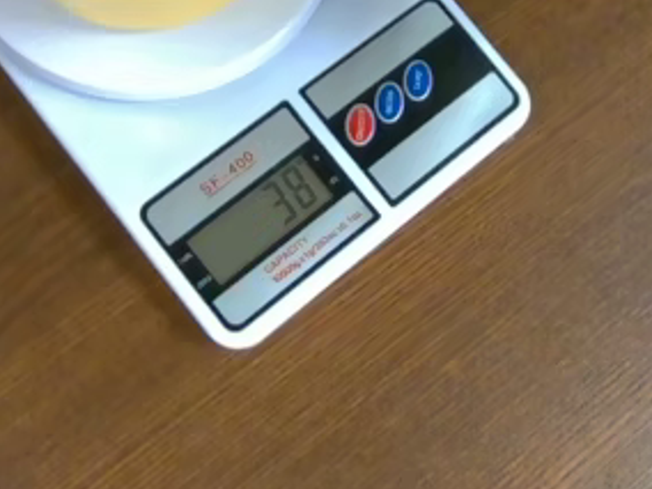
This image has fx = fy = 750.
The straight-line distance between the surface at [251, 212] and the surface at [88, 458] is 103 millimeters.
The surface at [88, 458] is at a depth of 267 millimeters.
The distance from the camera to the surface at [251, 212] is 268 millimeters.
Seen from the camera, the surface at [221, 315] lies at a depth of 263 millimeters.
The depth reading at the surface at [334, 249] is 270 millimeters.
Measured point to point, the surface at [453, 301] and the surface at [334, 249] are 51 millimeters apart.
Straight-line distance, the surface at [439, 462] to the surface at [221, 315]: 94 millimeters.
